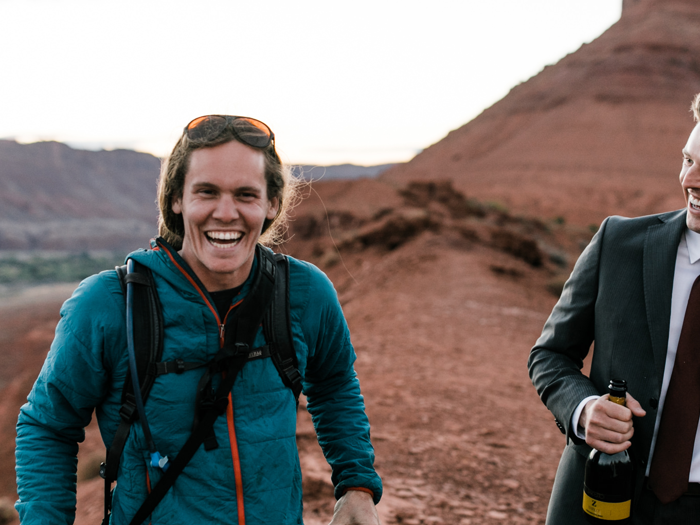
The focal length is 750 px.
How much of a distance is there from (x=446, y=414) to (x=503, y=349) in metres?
3.29

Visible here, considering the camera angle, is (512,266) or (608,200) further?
(608,200)

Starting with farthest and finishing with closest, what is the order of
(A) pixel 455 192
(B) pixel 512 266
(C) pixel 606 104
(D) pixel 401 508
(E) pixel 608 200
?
1. (C) pixel 606 104
2. (E) pixel 608 200
3. (A) pixel 455 192
4. (B) pixel 512 266
5. (D) pixel 401 508

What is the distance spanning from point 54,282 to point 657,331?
79.6m

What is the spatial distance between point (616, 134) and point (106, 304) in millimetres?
50056

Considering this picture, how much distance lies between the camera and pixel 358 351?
30.6 feet

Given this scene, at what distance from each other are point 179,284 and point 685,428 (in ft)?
4.39

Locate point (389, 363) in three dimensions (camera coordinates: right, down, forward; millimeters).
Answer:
(442, 1145, 8439)

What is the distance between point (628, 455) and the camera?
1919mm

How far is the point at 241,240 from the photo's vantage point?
184 cm

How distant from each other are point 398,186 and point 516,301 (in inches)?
515

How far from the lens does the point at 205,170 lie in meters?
1.84

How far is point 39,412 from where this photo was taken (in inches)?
68.3

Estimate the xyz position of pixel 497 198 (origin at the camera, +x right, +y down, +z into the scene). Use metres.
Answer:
(7.55, -3.24, 39.00)

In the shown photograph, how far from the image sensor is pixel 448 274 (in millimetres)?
14397

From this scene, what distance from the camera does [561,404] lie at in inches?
79.5

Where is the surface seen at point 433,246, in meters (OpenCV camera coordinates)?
(1.88, -0.35, 16.95)

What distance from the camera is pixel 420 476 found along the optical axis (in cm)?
520

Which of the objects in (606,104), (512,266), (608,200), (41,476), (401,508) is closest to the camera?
(41,476)

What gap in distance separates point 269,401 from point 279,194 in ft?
1.87

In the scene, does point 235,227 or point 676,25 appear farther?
point 676,25

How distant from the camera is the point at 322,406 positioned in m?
2.19

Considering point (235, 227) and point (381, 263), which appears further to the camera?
point (381, 263)
